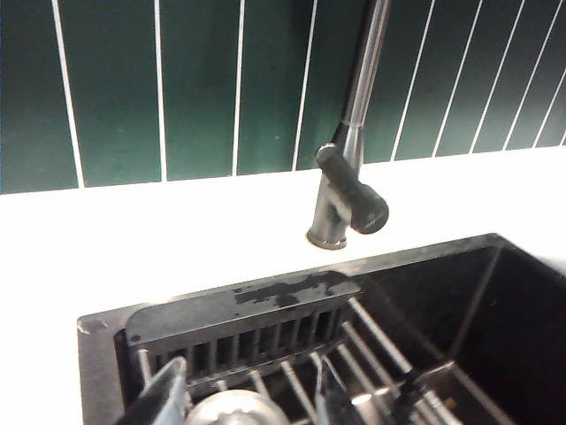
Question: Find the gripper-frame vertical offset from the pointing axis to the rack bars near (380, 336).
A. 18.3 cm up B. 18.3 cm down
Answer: B. 18.3 cm down

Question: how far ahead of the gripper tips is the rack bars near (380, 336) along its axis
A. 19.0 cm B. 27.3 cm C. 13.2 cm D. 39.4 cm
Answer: A. 19.0 cm

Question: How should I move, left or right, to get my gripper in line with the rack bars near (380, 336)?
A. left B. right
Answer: B. right

